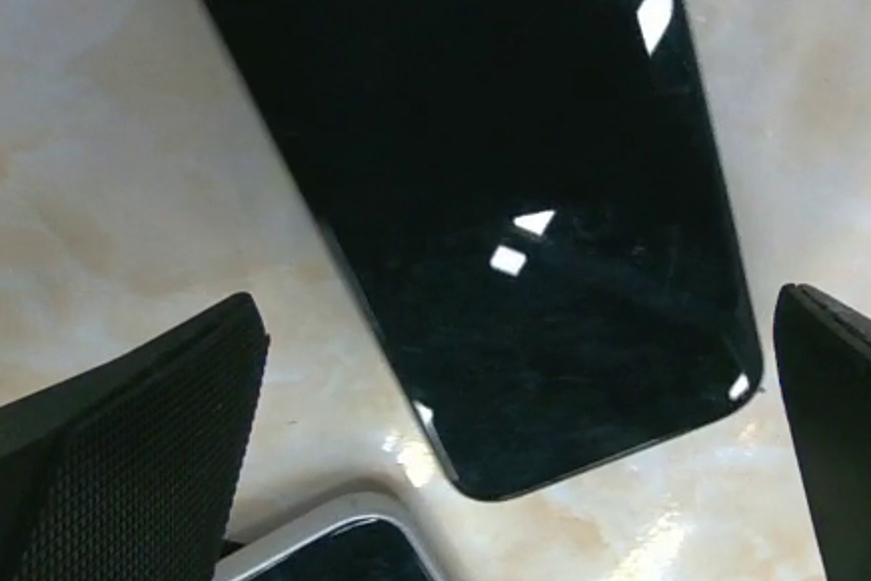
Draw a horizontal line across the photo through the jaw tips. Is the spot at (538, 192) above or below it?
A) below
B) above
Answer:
B
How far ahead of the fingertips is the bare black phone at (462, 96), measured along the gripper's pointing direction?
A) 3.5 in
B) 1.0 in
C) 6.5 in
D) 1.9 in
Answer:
B
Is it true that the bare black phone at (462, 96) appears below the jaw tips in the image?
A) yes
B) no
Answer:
B
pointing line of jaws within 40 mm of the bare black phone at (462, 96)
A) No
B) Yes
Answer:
B
